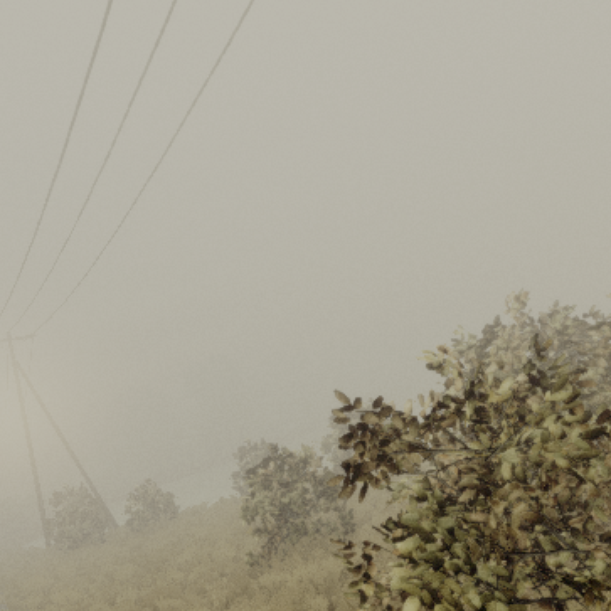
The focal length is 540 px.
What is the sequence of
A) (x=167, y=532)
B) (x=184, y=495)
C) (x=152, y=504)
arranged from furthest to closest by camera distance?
(x=184, y=495) > (x=152, y=504) > (x=167, y=532)

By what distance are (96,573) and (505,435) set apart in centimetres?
1525

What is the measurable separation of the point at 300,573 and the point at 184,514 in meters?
15.0

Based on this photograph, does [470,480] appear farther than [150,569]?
No

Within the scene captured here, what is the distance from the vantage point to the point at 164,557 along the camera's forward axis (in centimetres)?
1430

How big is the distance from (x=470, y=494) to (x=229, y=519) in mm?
15001

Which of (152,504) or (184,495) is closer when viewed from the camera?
(152,504)

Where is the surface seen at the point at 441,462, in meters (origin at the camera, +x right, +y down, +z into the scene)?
(1.23, 1.55, 5.26)

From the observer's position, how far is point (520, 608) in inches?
145

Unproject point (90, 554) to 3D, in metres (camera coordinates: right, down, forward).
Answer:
(-8.39, 9.86, 19.03)

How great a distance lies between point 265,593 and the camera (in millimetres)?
9782

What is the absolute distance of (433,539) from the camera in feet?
12.3

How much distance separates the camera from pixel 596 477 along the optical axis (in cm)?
463

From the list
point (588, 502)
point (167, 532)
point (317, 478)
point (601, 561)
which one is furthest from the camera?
point (167, 532)

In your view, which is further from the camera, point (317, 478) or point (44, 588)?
point (44, 588)

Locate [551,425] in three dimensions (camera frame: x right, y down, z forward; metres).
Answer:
(1.58, 0.85, 3.86)

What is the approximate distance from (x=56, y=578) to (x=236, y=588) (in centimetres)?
1057

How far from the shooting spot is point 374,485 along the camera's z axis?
4261mm
